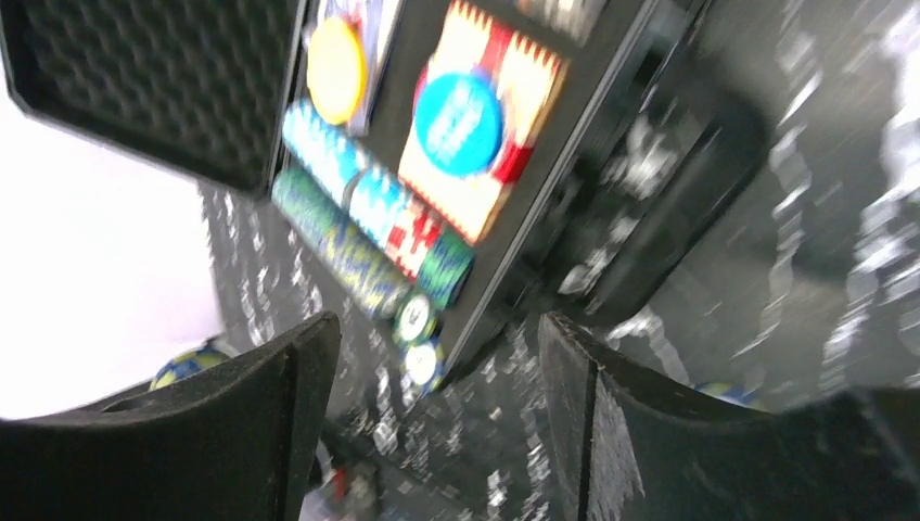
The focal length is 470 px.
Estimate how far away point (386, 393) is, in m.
0.434
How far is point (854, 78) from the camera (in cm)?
17.3
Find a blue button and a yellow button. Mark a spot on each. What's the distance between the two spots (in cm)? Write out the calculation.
Blue button: pixel (458, 109), depth: about 20.4 cm
Yellow button: pixel (336, 60), depth: about 25.6 cm
Difference across the image: about 8.0 cm
Depth difference = 25.6 - 20.4 = 5.2 cm
Total distance = sqrt(difference across the image^2 + depth difference^2) = sqrt(8.0^2 + 5.2^2) = 9.5 cm
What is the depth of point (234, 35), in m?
0.336
